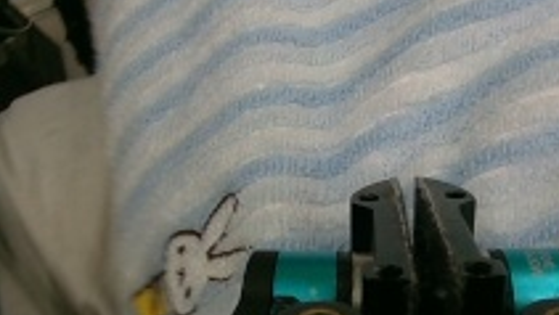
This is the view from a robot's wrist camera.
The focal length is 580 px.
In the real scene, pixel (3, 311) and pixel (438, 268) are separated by 26 centimeters, point to point.
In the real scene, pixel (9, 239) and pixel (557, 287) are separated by 29 centimeters, point to point.
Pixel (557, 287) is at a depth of 8 centimeters.
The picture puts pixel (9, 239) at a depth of 31 centimeters.
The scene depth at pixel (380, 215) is 9 centimeters.
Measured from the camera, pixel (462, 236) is 8 centimeters away.
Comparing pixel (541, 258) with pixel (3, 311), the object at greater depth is pixel (3, 311).
